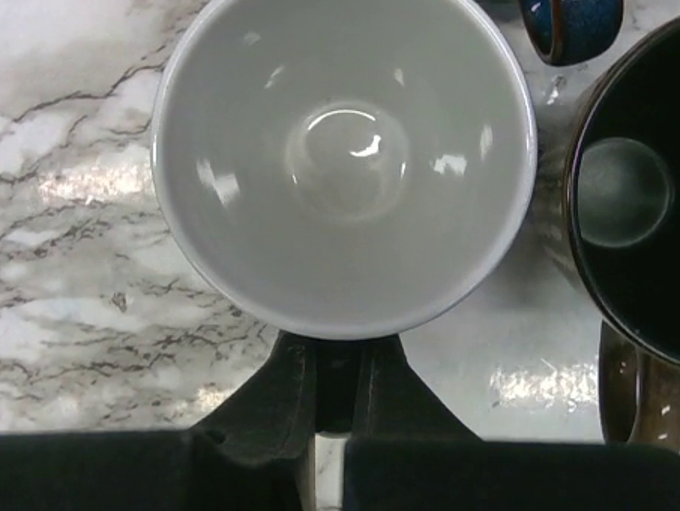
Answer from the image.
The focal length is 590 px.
- Say the depth of point <487, 23>. Roughly is fine.
- About 10 cm.
- Camera-to-point <218, 250> range? Roughly is fine.
- About 11 cm.
- Judging from the image, how far is point <48, 332> from point <218, 250>? Roughly is fine.
- About 13 cm.
- Report the depth value at point <48, 332>. Roughly is fine.
- About 21 cm.
- I want to know how far point <502, 359> is from the camera. Roughly is fine.
- About 19 cm.
- How far back from the lens is point <206, 296>? Roughly is fine.
- About 21 cm.
- For this image, determine the depth of point <583, 286>. Roughly is fine.
- About 10 cm.
